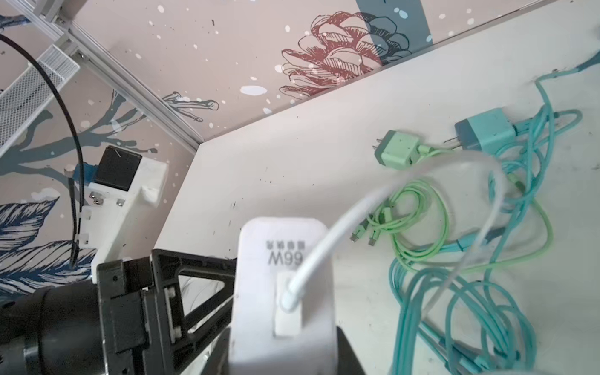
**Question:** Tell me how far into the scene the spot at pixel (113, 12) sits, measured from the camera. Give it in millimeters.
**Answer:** 557 mm

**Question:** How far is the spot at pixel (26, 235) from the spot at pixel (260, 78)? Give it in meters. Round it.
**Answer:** 0.54 m

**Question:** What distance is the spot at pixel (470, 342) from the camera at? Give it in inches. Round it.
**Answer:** 10 in

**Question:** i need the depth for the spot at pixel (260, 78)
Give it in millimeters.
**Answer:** 625 mm

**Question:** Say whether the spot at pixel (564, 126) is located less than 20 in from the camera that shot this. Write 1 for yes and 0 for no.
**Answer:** 1

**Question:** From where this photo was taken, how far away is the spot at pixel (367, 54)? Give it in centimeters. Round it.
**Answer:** 53 cm

